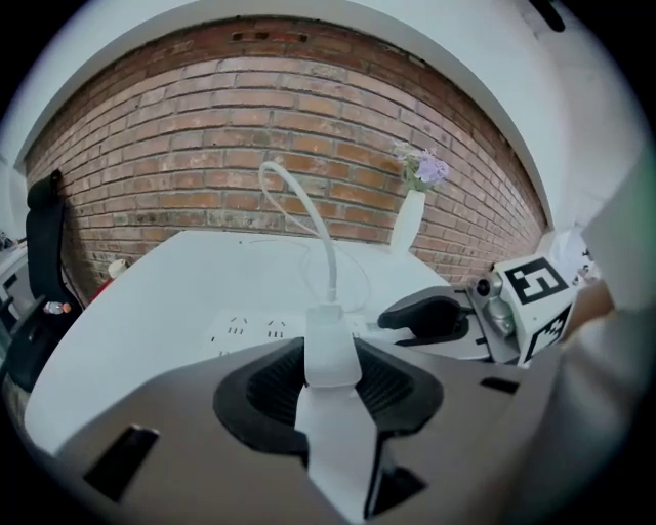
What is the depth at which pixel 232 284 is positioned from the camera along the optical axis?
24.2 cm

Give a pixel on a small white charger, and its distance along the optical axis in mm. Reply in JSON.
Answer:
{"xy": [330, 344], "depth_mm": 102}

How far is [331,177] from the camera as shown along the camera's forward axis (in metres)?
0.424

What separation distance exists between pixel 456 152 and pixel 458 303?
0.673 meters

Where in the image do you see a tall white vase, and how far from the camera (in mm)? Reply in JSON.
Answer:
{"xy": [408, 221], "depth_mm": 432}

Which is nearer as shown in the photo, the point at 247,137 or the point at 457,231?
the point at 247,137

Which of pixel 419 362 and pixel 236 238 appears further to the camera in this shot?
pixel 236 238

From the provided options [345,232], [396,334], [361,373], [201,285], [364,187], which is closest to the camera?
[361,373]

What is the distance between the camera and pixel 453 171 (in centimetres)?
47.1

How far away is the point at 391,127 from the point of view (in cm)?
37.3

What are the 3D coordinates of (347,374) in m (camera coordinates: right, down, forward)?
(0.013, 0.073, 0.087)

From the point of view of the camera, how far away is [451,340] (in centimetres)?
11.2

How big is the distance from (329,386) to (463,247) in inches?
37.62

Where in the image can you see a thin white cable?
(311, 215)

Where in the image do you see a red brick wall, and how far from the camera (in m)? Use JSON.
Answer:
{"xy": [205, 154], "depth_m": 0.318}

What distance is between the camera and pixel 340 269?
0.356 m

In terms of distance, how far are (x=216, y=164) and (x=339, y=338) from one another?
52.2 cm

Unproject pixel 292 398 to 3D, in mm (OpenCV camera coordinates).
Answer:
(-23, 90, 81)

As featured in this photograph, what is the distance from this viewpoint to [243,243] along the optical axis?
0.383 m

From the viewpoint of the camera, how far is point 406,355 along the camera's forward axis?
0.073 meters

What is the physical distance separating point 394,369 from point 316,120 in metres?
0.527
